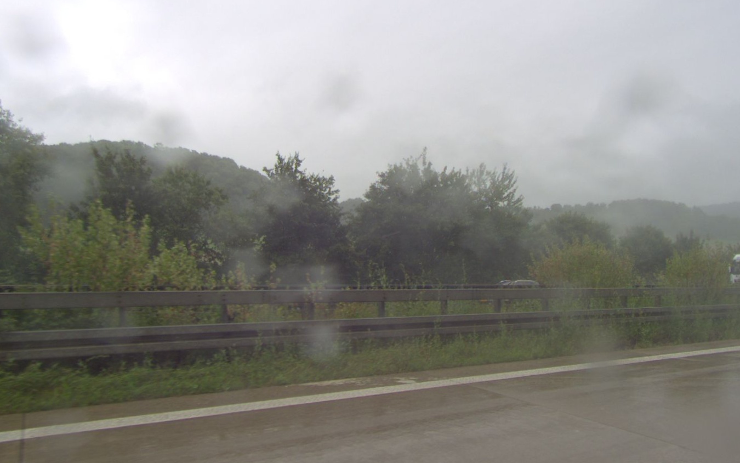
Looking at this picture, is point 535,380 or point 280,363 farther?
point 535,380

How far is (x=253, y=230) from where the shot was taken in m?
33.7

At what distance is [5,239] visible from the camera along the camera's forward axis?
2561cm

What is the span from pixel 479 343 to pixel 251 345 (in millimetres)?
3966

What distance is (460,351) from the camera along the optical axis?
8.85 meters

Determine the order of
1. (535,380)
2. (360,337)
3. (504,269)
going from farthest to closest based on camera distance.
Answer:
1. (504,269)
2. (535,380)
3. (360,337)

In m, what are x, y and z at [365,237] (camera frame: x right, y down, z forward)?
(-0.39, 0.47, 39.01)

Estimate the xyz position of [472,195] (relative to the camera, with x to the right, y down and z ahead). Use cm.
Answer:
(739, -248, 4025)

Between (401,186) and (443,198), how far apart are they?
340 centimetres

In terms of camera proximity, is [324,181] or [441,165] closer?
[324,181]

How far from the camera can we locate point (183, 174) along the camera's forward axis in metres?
32.1

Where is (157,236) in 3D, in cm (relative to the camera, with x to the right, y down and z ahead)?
(-1152, 24, 2844)

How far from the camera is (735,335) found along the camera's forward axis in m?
13.4

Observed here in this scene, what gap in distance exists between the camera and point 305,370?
7.15m

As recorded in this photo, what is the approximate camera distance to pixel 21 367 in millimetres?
5722

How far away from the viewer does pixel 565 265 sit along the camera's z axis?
1426 cm

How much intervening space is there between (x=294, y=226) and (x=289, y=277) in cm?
307

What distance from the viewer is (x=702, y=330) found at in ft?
43.3

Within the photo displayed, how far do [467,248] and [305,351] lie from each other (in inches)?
1456

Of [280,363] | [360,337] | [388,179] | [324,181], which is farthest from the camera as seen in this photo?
[388,179]

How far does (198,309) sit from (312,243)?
29.1 m

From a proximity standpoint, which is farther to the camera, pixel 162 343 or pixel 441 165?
pixel 441 165

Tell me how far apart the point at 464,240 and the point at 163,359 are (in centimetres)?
3627
